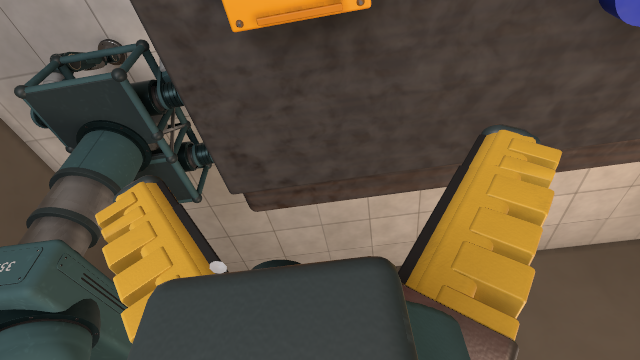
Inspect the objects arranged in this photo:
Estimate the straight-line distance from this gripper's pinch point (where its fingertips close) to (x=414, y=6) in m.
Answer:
0.437

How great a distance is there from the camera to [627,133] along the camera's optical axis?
25.32 inches

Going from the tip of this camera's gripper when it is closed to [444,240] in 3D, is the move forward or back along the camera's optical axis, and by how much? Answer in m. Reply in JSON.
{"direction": "back", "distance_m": 0.046}

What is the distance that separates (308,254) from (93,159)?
1.657 meters

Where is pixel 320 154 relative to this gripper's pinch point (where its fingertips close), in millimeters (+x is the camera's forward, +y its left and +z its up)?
(524, -1, 50)

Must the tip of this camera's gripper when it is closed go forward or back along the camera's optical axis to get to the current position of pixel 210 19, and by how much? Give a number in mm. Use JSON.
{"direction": "forward", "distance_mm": 342}

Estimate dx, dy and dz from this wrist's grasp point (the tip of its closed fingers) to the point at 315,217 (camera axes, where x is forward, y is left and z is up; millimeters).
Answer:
(1901, 27, -227)

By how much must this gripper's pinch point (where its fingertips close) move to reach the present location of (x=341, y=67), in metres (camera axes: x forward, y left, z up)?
(0.399, -0.034, 0.177)

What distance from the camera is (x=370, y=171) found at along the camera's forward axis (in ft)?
2.269

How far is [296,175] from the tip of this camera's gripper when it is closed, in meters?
0.564

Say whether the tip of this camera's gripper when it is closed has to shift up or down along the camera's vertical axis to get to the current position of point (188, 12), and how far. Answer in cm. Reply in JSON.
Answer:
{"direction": "up", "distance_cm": 23.2}

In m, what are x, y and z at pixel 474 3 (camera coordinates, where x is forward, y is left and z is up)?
(0.469, -0.216, 0.246)

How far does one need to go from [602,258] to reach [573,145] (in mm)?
2216

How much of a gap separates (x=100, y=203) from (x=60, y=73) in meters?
0.519

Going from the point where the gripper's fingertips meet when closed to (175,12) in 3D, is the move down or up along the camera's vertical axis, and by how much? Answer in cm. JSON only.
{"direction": "up", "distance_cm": 23.2}

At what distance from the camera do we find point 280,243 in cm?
221.1

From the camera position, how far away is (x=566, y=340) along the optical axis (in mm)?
1963

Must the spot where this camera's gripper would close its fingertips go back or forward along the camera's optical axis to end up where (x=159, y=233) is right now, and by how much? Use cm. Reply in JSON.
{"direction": "back", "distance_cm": 2.9}

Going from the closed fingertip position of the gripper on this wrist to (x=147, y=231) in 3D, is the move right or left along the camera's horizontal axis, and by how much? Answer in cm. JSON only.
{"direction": "left", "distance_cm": 5.2}

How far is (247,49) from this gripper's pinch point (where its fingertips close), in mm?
436
